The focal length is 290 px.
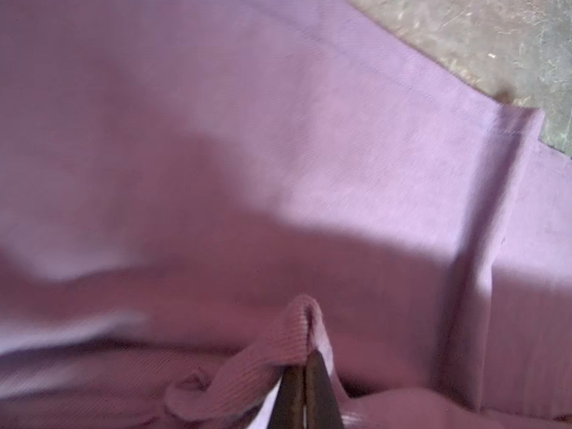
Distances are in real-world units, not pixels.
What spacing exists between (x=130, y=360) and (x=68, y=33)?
0.131 m

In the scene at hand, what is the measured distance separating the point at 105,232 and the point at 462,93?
214mm

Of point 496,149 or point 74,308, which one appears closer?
point 74,308

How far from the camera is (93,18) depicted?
0.375ft

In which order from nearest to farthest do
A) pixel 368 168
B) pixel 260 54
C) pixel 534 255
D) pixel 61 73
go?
1. pixel 61 73
2. pixel 260 54
3. pixel 368 168
4. pixel 534 255

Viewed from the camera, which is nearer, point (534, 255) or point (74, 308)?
point (74, 308)

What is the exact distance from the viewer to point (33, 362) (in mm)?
129

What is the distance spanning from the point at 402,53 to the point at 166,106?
13.1 centimetres

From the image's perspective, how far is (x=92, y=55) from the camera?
116 millimetres

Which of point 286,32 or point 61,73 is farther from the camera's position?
point 286,32

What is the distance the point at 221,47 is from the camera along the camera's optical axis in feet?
0.425

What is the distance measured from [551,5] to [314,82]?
20.5cm

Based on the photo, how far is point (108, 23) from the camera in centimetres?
11.6

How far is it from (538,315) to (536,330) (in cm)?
1.4

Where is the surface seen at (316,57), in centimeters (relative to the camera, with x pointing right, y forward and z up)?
(1.6, 14.4, 7.5)

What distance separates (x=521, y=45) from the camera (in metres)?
0.191

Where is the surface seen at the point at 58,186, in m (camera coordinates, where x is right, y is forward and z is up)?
(-0.090, 0.120, 0.011)

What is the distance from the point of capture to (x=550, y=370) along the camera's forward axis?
0.871ft

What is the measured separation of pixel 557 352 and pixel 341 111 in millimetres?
314

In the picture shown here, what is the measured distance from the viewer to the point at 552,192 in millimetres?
226

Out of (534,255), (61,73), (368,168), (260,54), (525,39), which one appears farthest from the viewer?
(534,255)

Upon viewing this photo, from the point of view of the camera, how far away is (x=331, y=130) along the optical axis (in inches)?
5.99

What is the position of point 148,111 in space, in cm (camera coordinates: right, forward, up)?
(-5.8, 12.5, 4.1)
